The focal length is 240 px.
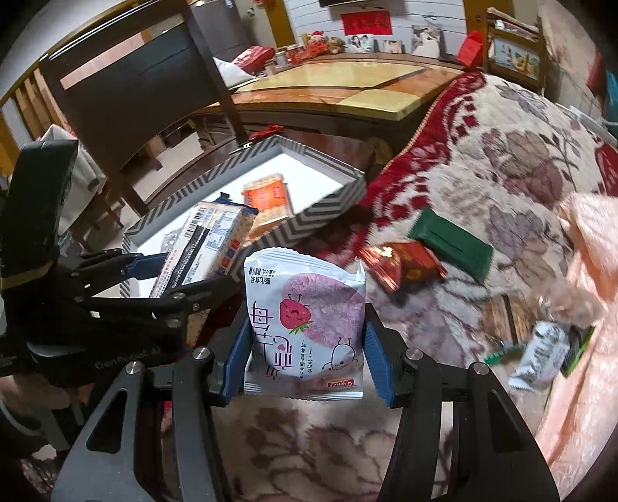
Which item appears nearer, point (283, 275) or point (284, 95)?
point (283, 275)

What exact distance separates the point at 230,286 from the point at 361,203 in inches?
8.25

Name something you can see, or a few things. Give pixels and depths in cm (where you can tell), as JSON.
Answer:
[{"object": "floral blanket", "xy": [502, 162]}, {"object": "white packet", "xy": [545, 355]}, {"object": "dark chair", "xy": [147, 89], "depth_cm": 33.9}, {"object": "white strawberry snack pouch", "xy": [305, 324], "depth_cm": 10.2}, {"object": "red packet", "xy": [402, 267], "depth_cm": 18.6}, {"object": "box", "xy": [328, 212], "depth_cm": 25.6}]

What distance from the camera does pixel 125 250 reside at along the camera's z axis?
0.299 m

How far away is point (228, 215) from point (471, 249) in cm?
23.2

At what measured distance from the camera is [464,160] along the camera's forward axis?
0.320m

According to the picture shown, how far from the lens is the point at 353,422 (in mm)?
149

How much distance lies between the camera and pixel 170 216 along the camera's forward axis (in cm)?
36.2

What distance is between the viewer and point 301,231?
0.819ft

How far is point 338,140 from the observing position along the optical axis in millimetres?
391

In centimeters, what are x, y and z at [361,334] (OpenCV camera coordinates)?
(2.6, 3.8, 10.4)

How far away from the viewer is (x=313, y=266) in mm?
105

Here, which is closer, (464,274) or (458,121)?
(464,274)

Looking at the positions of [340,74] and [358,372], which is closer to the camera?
[358,372]

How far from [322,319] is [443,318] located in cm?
13.8

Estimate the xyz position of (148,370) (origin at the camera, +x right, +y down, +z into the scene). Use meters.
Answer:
(-0.059, 0.044, 0.067)

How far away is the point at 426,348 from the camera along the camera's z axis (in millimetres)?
161

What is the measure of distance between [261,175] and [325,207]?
0.175 meters
